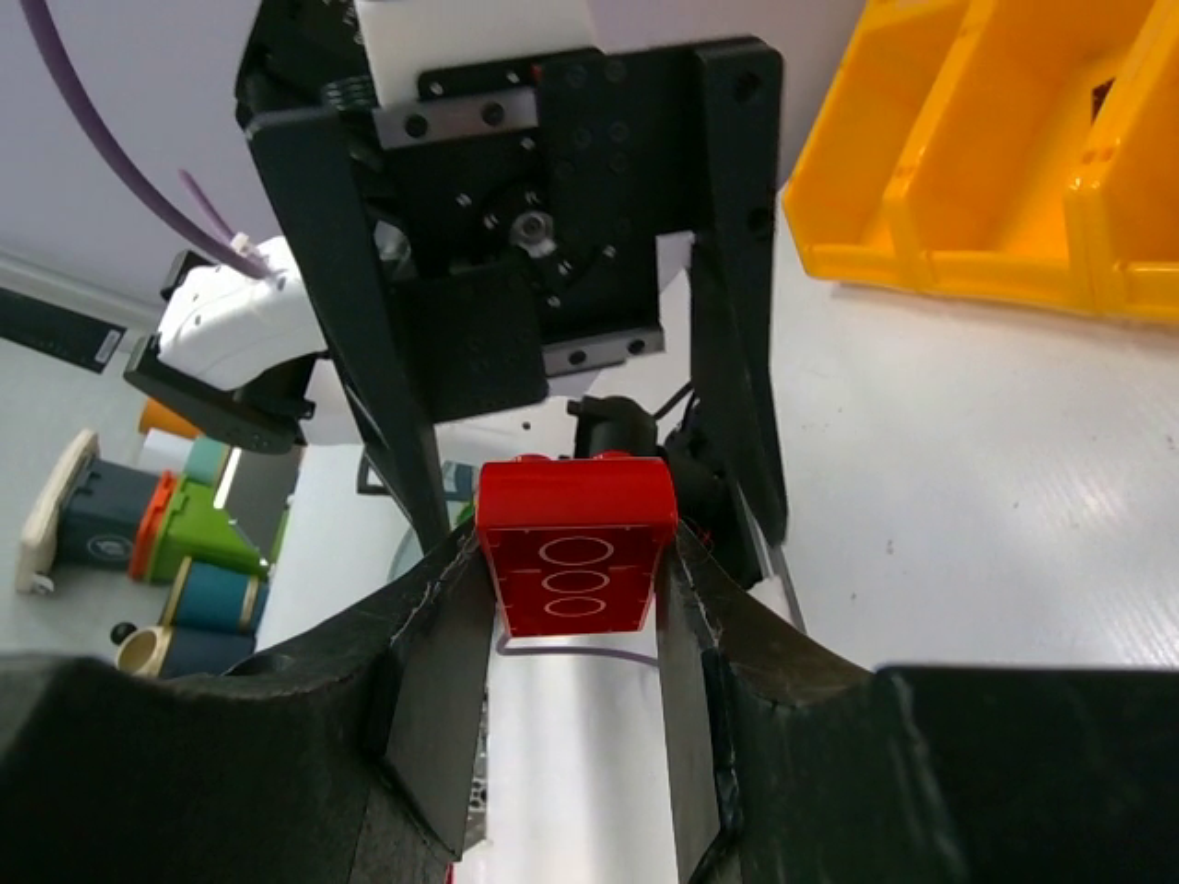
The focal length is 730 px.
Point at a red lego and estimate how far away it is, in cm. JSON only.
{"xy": [575, 533], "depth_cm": 12.2}
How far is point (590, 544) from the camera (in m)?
0.13
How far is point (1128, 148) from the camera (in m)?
0.31
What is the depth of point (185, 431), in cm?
261.3
